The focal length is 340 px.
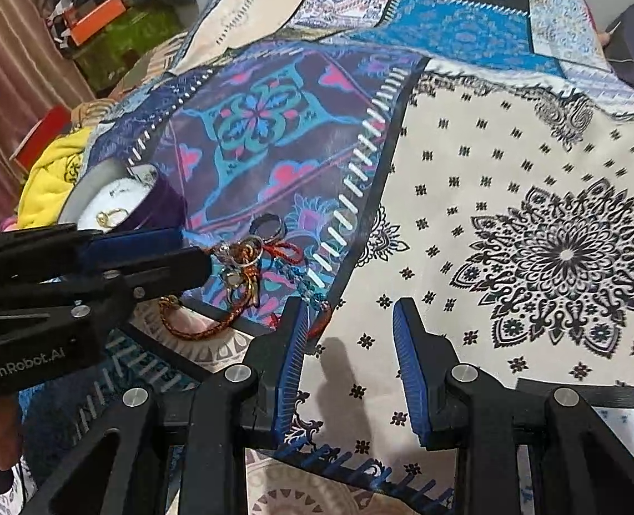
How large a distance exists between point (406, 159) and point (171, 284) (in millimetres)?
146

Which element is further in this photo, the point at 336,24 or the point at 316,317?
the point at 336,24

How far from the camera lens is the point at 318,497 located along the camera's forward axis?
0.12m

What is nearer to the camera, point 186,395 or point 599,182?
point 186,395

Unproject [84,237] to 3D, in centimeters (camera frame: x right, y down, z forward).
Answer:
(-11.9, -0.7, 14.5)

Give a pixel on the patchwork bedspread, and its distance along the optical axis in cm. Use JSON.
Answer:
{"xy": [550, 167], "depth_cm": 16.1}

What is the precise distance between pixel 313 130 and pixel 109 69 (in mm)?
1711

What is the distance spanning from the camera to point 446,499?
9.5cm

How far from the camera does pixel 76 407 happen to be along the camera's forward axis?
0.15m

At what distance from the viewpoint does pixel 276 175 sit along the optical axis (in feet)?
0.71

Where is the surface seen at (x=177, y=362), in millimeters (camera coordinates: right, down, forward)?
(-73, 55, 163)

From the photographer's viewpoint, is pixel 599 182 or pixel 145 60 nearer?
pixel 599 182

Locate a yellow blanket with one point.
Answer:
[51,173]

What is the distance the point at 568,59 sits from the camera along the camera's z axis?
0.993ft

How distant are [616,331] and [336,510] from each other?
0.425ft

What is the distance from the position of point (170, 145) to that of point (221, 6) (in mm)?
459

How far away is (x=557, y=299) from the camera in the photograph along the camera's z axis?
0.366 ft

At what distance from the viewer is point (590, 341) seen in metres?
0.09

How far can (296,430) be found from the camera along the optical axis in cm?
13.6
